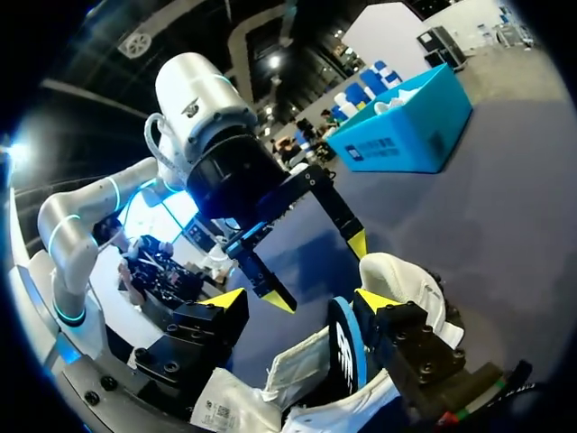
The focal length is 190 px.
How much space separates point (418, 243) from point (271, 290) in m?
0.203

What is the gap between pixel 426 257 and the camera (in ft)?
0.660

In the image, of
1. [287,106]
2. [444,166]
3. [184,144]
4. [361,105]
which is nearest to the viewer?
[184,144]

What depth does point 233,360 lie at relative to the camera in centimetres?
31.8

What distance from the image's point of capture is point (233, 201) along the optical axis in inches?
5.27

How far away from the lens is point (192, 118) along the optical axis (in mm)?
143

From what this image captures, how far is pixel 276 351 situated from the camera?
27.0 cm

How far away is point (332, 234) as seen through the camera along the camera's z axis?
43.1 cm

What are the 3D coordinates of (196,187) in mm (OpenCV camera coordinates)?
(-68, -23, 110)

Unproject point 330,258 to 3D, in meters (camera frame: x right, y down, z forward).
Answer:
(0.058, 0.072, 0.366)

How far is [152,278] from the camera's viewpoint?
1.054 meters

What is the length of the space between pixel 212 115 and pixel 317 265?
0.326m

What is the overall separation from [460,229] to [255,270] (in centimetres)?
25.4

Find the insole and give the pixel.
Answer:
(343,347)

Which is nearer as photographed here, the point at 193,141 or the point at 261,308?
the point at 193,141

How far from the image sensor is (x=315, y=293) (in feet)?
1.054

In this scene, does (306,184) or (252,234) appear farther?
(252,234)

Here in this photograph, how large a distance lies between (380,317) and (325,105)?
6.572 m
